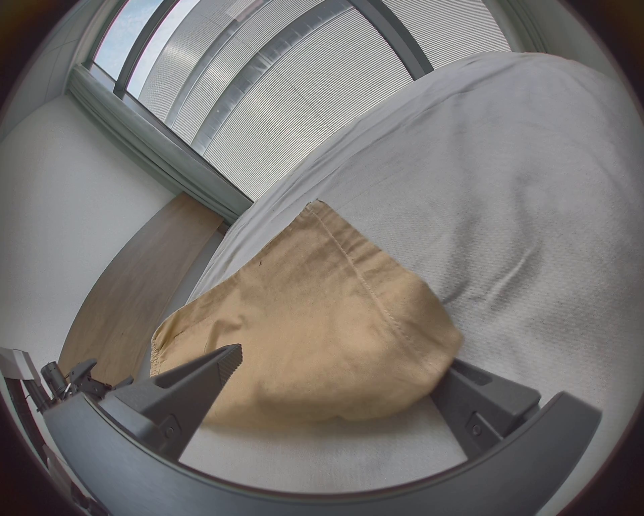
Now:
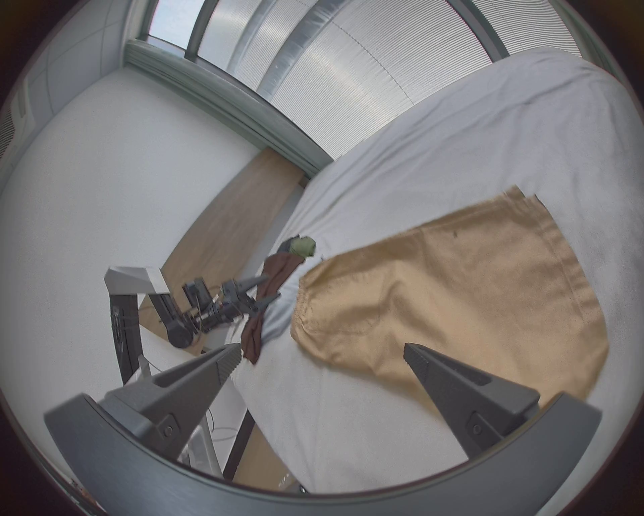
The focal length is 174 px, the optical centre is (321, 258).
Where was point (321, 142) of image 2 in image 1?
[239, 185]
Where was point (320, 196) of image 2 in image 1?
[227, 247]
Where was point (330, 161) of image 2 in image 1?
[249, 207]
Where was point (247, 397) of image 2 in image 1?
out of view
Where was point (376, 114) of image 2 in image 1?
[294, 150]
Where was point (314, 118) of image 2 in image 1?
[230, 158]
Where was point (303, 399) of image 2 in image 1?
out of view
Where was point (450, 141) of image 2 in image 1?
[360, 155]
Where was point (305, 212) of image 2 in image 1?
[211, 268]
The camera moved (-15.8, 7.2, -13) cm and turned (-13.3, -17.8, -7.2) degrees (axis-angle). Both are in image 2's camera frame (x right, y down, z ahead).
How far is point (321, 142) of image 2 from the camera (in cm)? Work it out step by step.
Same point in image 1: (239, 185)
Lens distortion: too large to triangulate
Depth by eye ≈ 121.0 cm
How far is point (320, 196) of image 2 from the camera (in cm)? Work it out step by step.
Same point in image 1: (227, 247)
Lens distortion: too large to triangulate
Depth by eye ≈ 90.3 cm
